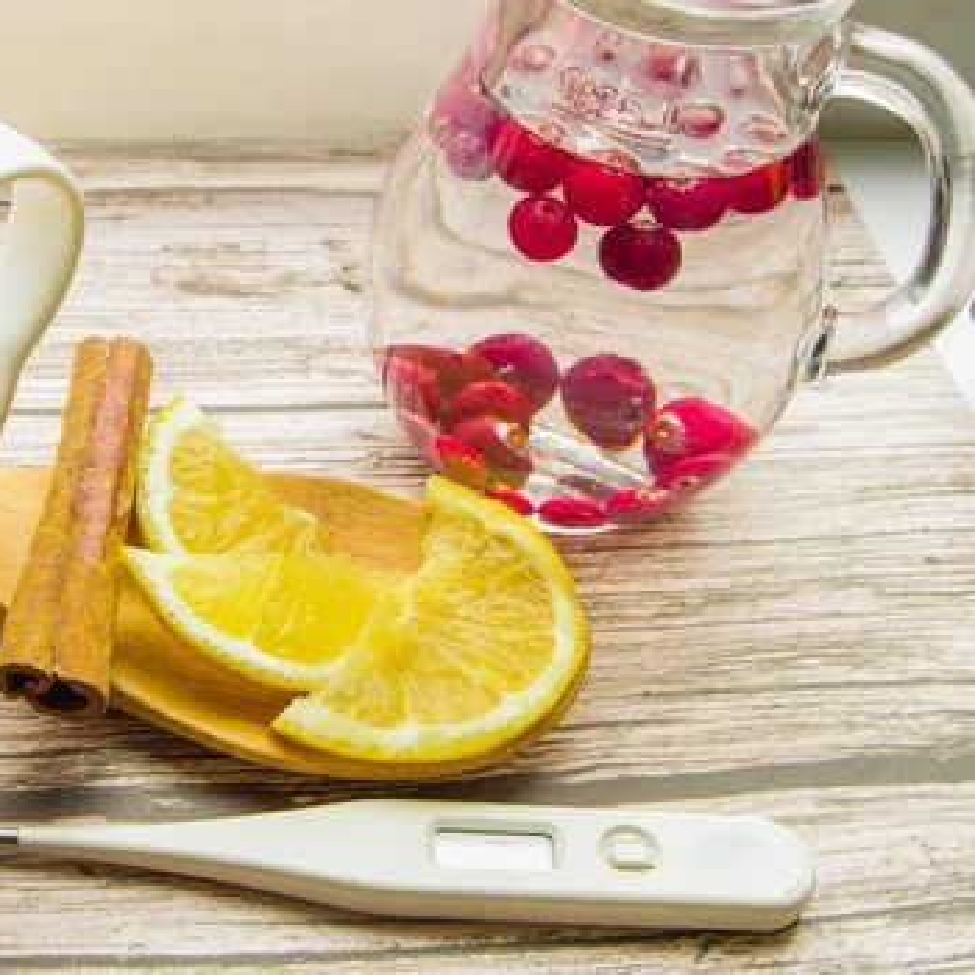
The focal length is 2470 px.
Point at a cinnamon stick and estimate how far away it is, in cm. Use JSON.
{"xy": [79, 541], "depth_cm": 38.8}
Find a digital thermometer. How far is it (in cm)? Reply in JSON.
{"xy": [477, 859], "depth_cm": 35.7}
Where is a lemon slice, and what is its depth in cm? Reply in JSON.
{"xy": [455, 647], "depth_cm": 37.8}
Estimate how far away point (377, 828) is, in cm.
35.8
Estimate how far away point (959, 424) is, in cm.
44.1
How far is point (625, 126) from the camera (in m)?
0.379
